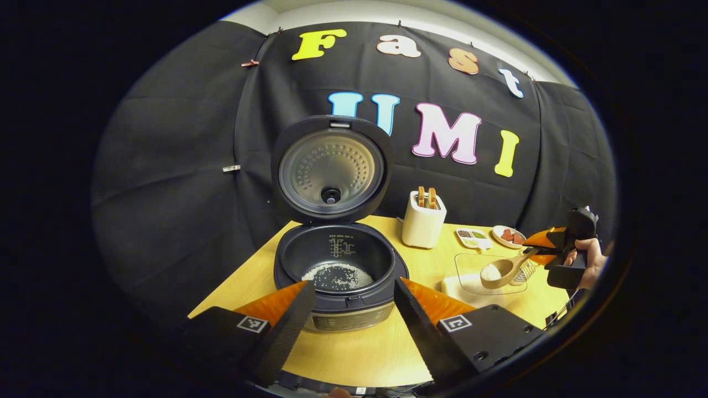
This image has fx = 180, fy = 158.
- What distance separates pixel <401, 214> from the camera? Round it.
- 87 centimetres
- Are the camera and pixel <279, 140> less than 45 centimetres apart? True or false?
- true
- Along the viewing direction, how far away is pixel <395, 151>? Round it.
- 78 centimetres
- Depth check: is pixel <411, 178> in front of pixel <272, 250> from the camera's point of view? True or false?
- false
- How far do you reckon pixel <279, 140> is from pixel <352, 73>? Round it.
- 74 centimetres
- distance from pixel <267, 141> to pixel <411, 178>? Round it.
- 78 centimetres
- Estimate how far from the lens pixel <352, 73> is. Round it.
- 66 centimetres
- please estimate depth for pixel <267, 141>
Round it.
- 82 centimetres
